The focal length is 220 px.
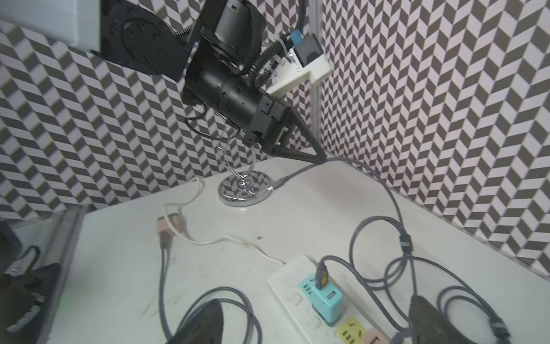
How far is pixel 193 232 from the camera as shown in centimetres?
50.4

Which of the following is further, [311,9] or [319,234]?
[311,9]

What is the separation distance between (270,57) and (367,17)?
0.39 meters

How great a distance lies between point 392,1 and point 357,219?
456 mm

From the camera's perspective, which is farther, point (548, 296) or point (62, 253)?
point (62, 253)

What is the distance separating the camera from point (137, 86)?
0.57m

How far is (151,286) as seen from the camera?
0.39m

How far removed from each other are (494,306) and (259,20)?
0.54 metres

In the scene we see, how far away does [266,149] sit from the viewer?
0.31 metres

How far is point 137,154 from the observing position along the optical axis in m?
0.63

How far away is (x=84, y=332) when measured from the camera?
341mm

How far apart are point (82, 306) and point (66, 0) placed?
1.305ft

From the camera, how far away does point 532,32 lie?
0.931ft

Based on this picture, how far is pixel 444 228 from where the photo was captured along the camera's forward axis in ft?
1.45

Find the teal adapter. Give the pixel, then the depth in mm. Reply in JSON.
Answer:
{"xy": [319, 295], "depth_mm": 264}

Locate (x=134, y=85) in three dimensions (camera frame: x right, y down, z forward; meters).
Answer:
(-0.329, -0.189, 0.570)

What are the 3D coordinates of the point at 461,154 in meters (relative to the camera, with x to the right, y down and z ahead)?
(0.381, -0.033, 0.400)
